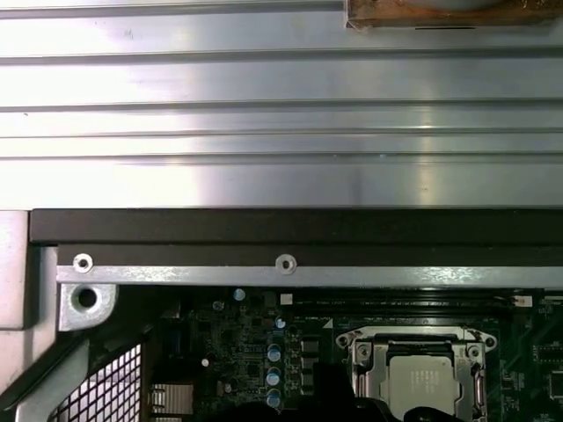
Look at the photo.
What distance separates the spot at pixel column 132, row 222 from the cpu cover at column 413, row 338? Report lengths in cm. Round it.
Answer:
The segment joining the spot at pixel column 132, row 222 and the cpu cover at column 413, row 338 has a length of 20 cm.
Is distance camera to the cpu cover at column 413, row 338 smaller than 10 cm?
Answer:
no
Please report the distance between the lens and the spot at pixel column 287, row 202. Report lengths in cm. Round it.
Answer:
Along the camera's viewing axis, the spot at pixel column 287, row 202 is 27 cm out.
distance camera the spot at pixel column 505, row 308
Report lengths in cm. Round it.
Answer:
The spot at pixel column 505, row 308 is at a depth of 22 cm.
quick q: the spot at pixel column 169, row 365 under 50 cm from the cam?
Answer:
yes
